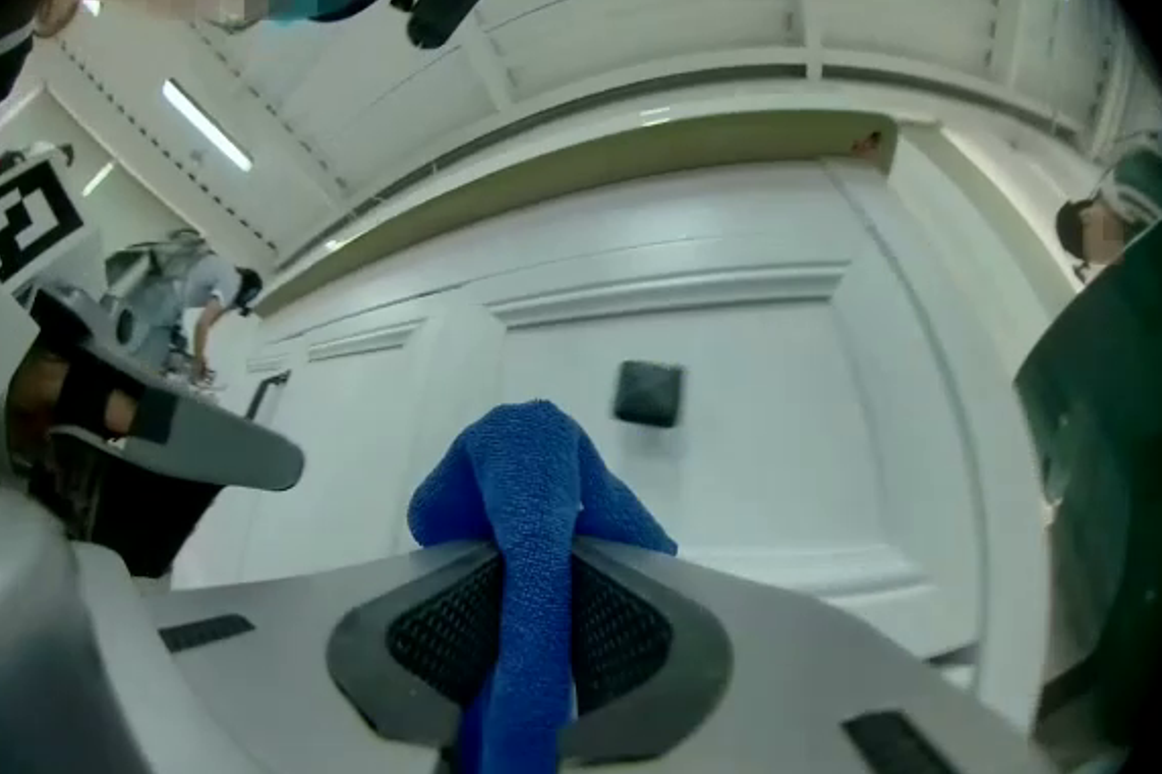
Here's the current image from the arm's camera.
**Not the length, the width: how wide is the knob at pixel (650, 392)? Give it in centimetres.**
around 2.9 cm

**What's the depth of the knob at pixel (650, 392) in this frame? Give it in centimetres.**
around 13.1 cm

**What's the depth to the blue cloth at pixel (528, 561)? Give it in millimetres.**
around 84 mm

